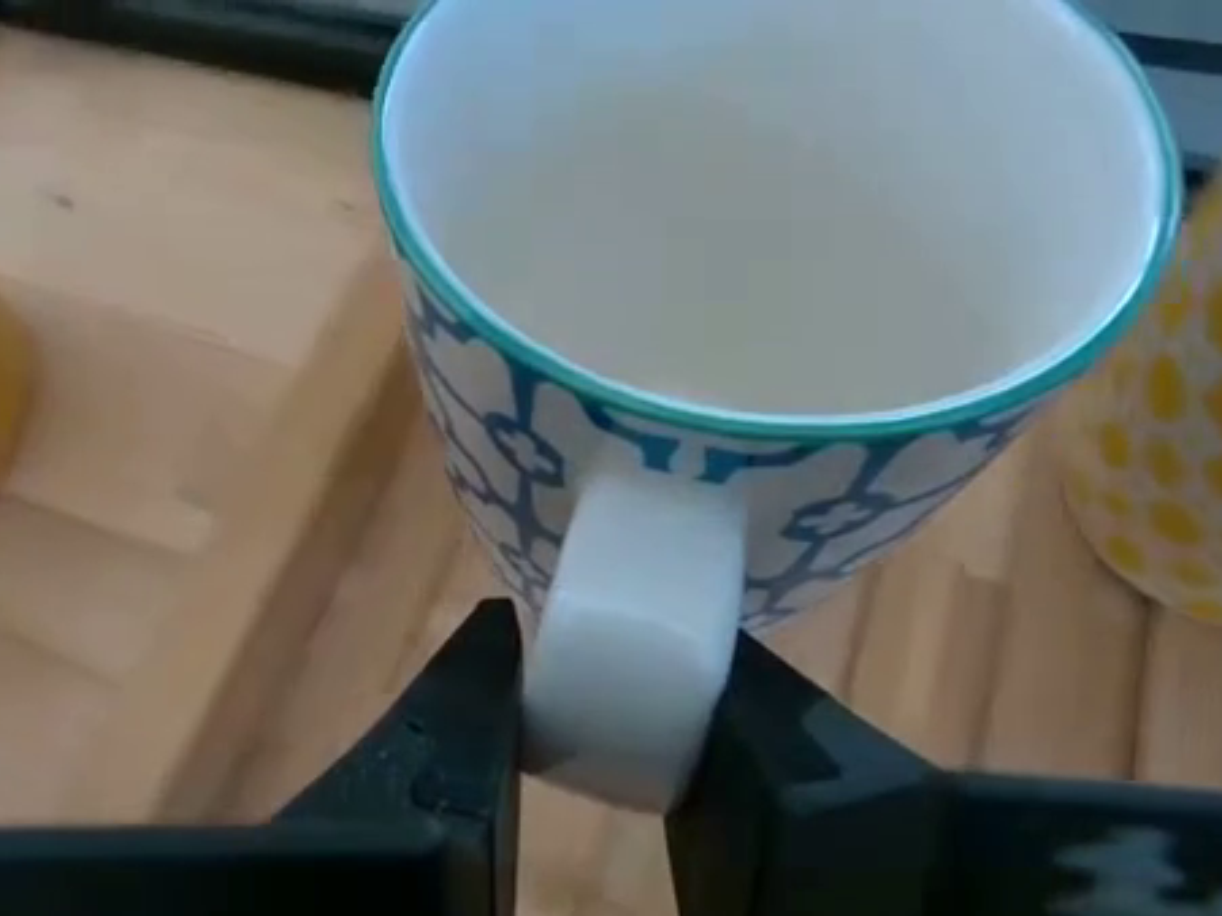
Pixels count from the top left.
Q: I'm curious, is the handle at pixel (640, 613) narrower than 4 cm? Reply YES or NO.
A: YES.
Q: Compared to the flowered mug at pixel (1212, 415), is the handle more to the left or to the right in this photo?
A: left
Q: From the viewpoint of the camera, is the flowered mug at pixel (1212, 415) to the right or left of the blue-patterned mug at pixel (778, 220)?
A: right
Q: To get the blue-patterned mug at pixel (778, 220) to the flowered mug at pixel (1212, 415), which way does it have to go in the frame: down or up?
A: down
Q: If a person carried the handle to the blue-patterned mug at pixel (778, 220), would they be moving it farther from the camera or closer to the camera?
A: farther
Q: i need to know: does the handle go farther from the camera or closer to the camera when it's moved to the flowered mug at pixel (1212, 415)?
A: farther
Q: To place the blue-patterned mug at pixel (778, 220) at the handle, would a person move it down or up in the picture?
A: down
